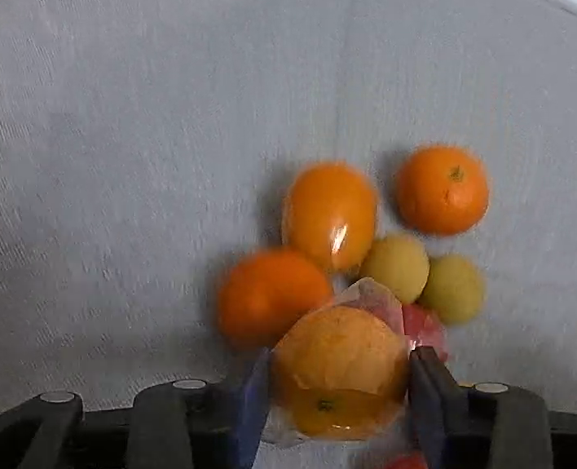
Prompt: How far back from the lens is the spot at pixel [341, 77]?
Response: 26.6 centimetres.

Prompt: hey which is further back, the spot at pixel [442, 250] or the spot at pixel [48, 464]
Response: The spot at pixel [442, 250].

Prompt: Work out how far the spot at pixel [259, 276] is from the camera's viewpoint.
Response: 18.9 centimetres.

